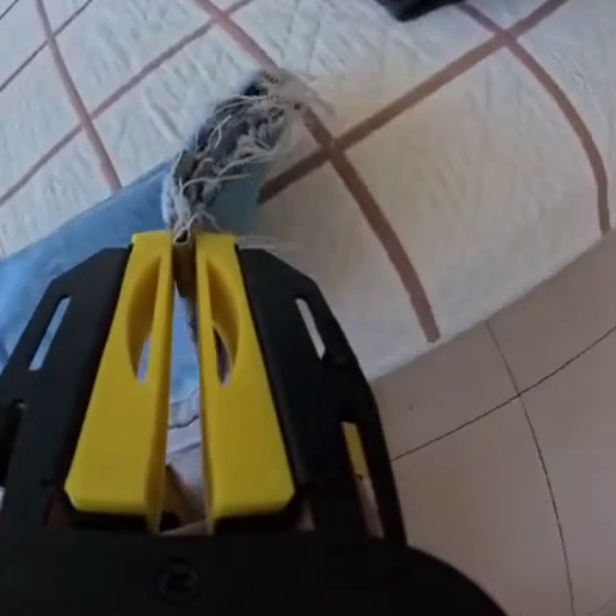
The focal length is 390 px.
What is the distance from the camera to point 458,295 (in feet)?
1.083

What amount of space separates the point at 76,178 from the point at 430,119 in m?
0.399

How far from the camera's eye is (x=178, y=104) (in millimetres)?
381

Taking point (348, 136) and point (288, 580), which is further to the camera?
point (348, 136)

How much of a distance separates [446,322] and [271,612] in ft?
1.021

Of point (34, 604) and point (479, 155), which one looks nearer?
point (34, 604)

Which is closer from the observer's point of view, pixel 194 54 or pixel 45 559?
pixel 45 559

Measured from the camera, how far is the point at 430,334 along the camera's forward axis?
0.332m

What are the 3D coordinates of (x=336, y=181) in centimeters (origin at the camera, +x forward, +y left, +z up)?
(35.1, -2.9, 11.3)

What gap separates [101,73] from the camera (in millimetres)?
405

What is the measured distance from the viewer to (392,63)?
34.6cm

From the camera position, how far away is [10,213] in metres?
0.419

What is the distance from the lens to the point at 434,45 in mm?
340

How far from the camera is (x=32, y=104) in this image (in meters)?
0.427

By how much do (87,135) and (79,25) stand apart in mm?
219

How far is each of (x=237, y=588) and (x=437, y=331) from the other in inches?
12.17

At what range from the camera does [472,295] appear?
12.90 inches

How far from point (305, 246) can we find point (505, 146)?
8.22 inches

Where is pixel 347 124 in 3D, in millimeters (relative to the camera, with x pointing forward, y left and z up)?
(351, -44, 170)

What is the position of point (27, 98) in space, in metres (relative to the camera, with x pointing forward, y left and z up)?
(0.432, 0.402, 0.322)

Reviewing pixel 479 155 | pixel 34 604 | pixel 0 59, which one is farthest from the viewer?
pixel 0 59

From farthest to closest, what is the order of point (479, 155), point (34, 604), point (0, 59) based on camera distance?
point (0, 59) > point (479, 155) > point (34, 604)

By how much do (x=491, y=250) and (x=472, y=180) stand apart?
0.204 feet
